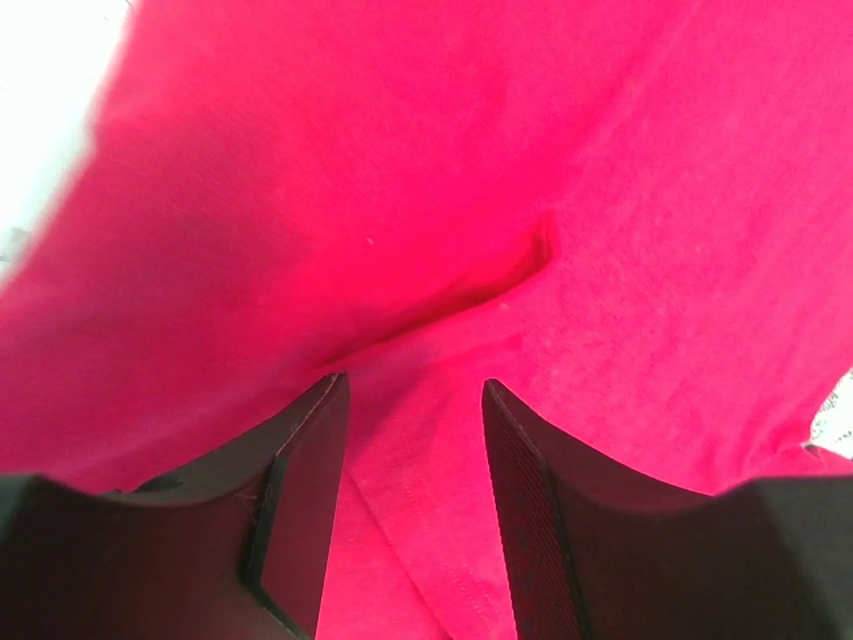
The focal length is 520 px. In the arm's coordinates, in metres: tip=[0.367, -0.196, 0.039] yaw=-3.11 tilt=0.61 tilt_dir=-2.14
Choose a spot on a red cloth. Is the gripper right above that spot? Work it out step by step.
Red cloth: at (581, 203)
Spot straight below the gripper: (392, 363)
Offset right in the image ≈ 0.067 m
Offset up in the image ≈ 0.046 m
Image right, in the arm's axes = (cos(yaw), sin(yaw)) = (cos(-3.11), sin(-3.11)) = (-1.000, -0.032)
Image up, in the arm's axes = (-sin(yaw), cos(yaw)) = (0.032, -1.000)
Move = offset right × image right + offset up × image up = 0.067 × (-1.000, -0.032) + 0.046 × (0.032, -1.000) = (-0.066, -0.048) m
Goal = tip + move = (0.367, -0.196) + (-0.066, -0.048) = (0.301, -0.244) m
Distance to move = √((-0.066)² + (-0.048)²) = 0.082 m
Lined up (within 0.02 m)? 0.082 ≥ 0.02, so no
